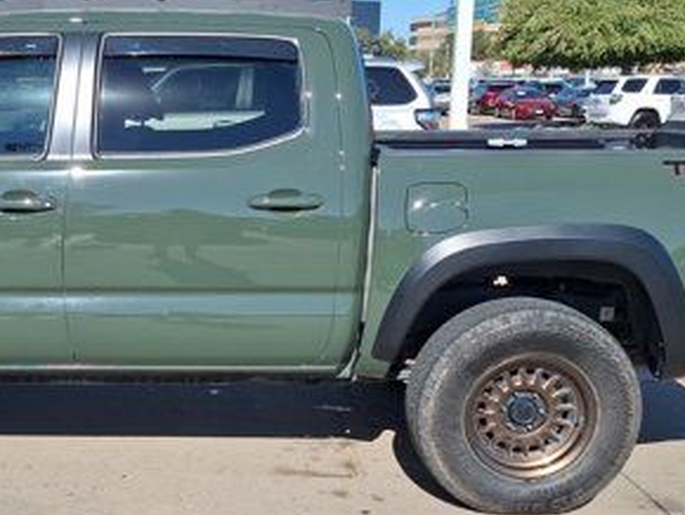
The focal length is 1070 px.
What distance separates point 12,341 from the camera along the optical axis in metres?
4.06

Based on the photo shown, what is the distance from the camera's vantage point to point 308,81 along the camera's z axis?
4259 millimetres

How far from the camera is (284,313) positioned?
4.16 meters

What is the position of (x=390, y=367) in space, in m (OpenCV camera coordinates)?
(0.19, 0.45, 4.40)

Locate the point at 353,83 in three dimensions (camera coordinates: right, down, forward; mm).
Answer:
(34, -679, 4290)

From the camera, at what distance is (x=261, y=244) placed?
409 centimetres

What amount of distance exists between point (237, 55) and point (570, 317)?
1.66 metres

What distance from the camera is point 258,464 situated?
15.8 ft

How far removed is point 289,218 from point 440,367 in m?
0.83

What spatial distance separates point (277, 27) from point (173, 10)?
1.43 feet

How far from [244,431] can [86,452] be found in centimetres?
82

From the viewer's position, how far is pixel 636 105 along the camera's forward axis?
31.5 m

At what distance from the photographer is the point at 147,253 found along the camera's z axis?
4.04 metres

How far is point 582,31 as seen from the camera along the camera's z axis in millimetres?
43870

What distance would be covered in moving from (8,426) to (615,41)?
137 feet

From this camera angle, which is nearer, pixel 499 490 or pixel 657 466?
pixel 499 490

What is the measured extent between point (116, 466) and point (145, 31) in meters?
1.90

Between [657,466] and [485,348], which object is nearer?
[485,348]

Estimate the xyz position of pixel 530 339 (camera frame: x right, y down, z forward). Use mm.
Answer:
(714, 317, 4273)

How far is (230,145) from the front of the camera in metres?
4.16

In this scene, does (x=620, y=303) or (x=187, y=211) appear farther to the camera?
(x=620, y=303)
